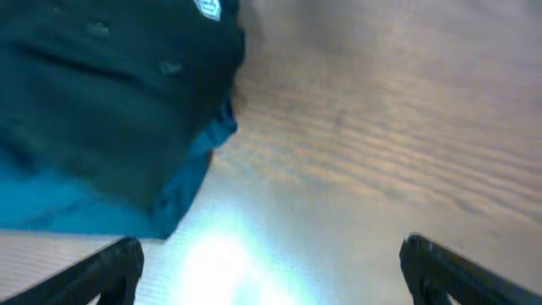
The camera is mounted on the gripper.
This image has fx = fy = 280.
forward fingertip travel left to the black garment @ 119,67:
10.3 cm
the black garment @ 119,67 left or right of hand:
left
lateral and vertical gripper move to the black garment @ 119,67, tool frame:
left 9.4 cm / up 4.5 cm
